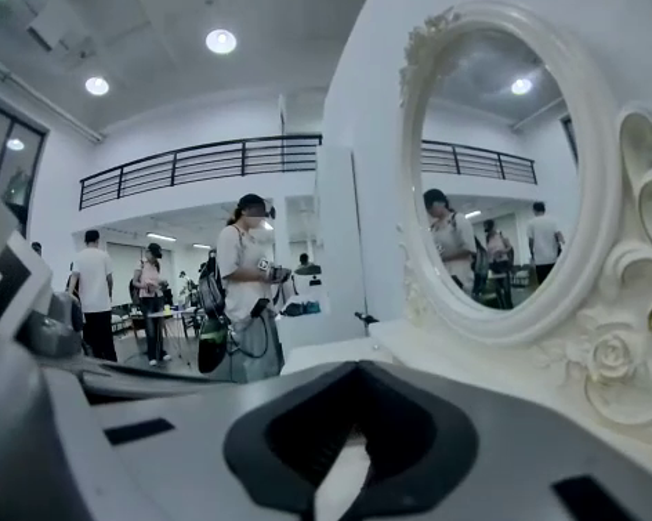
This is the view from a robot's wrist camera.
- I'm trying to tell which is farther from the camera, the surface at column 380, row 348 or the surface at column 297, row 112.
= surface at column 297, row 112
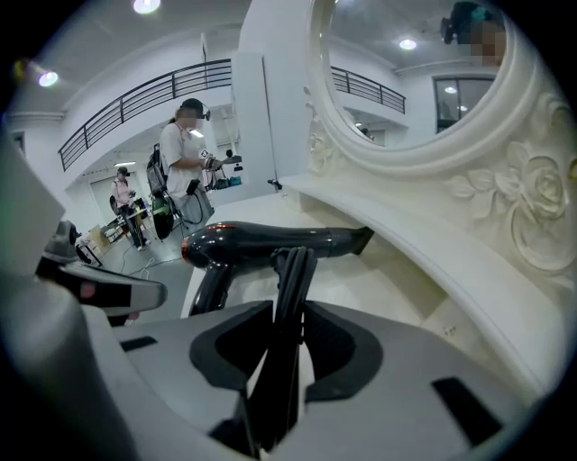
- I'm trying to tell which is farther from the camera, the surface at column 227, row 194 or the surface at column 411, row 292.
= surface at column 227, row 194
